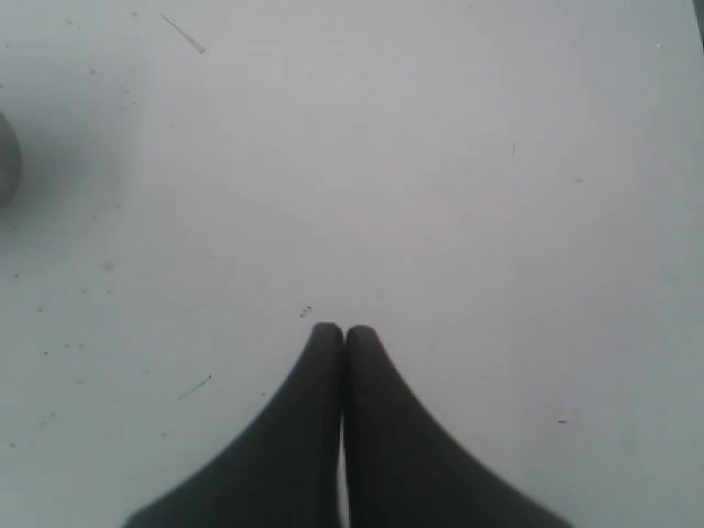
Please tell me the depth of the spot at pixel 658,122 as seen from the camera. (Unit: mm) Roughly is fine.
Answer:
372 millimeters.
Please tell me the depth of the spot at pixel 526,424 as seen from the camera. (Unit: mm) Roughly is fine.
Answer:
288 millimeters.
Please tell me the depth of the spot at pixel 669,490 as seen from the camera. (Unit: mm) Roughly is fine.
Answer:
280 millimeters.
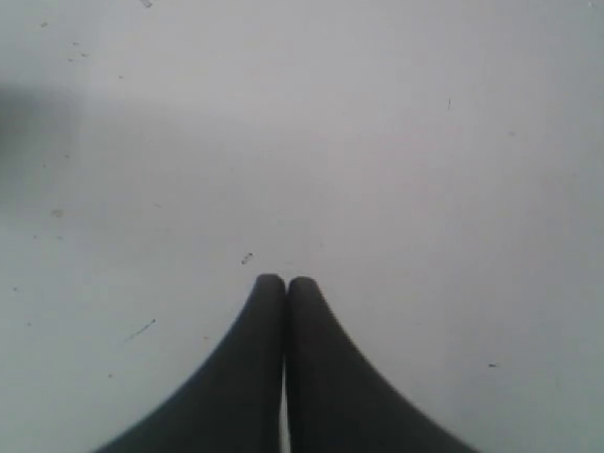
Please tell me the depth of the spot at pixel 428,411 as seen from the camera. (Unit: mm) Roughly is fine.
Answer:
290 millimeters.
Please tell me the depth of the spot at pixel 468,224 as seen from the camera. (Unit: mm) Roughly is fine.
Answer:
327 millimeters.
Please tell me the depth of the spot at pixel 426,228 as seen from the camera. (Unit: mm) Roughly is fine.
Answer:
322 millimeters.
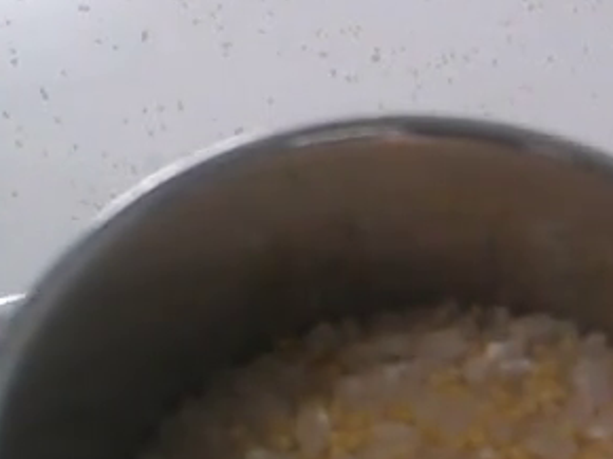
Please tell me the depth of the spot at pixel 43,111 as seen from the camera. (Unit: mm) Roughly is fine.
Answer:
413 millimeters.
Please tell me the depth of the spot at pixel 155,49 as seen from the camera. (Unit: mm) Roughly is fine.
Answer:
442 millimeters.
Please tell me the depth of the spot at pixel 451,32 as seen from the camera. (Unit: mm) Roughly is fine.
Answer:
471 millimeters.
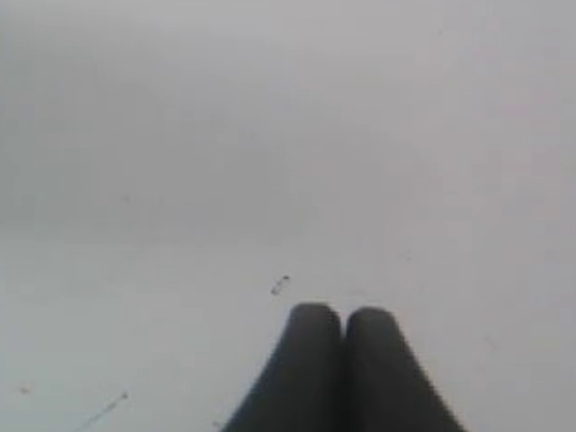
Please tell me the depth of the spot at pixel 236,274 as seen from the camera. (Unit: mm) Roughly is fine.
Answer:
306 millimeters.
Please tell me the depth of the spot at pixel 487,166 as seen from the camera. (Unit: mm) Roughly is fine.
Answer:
320 millimeters.
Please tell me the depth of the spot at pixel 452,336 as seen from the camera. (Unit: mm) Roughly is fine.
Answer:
299 millimeters.
